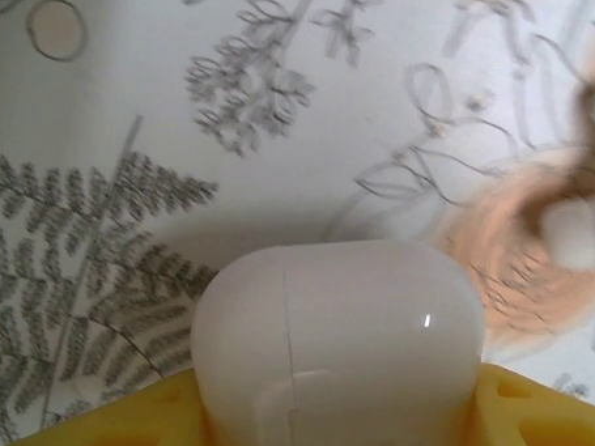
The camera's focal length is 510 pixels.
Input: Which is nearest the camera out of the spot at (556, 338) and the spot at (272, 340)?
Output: the spot at (272, 340)
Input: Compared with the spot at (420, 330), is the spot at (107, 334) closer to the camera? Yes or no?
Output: no
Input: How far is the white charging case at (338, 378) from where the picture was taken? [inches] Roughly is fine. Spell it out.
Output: three inches
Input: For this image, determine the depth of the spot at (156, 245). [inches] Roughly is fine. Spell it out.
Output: four inches
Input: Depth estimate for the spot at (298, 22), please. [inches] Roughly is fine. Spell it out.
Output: three inches
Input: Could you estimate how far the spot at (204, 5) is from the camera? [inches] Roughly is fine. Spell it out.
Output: three inches
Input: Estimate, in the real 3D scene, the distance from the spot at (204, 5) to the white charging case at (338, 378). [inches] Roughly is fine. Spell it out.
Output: two inches
